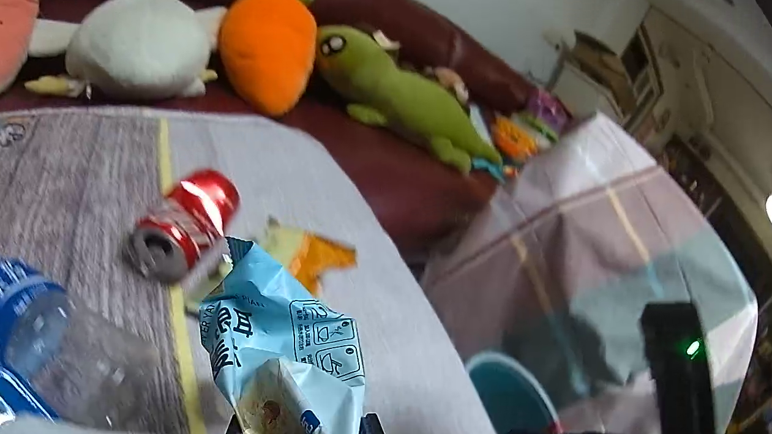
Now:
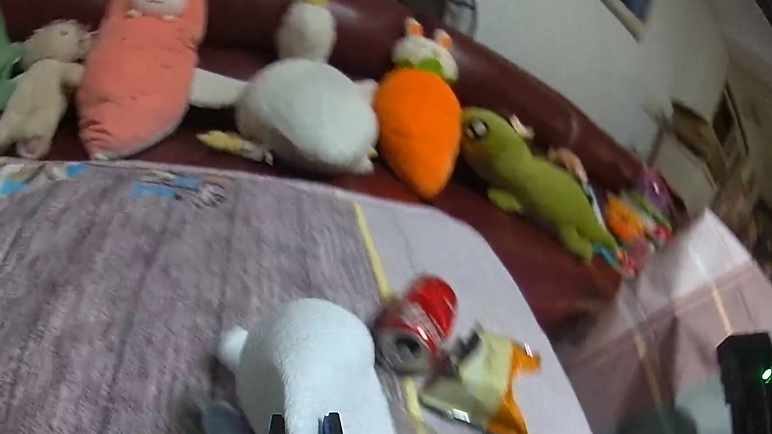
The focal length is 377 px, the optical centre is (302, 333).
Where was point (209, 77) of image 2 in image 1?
[49, 26]
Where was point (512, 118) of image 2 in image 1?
[376, 33]
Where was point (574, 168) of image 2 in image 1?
[452, 84]
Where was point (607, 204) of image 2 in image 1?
[494, 124]
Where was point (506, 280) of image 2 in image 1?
[340, 180]
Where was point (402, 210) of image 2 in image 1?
[217, 120]
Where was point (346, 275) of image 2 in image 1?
[126, 188]
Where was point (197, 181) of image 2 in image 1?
[0, 125]
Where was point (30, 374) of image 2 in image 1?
out of view
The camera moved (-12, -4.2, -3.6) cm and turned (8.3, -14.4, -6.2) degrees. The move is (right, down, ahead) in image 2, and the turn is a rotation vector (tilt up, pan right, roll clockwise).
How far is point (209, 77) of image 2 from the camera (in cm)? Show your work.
Match in image 1: (49, 26)
Lens distortion: too large to triangulate
Estimated depth ≈ 70.0 cm
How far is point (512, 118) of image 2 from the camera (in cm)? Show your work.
Match in image 1: (376, 33)
Lens distortion: too large to triangulate
Estimated depth ≈ 76.5 cm
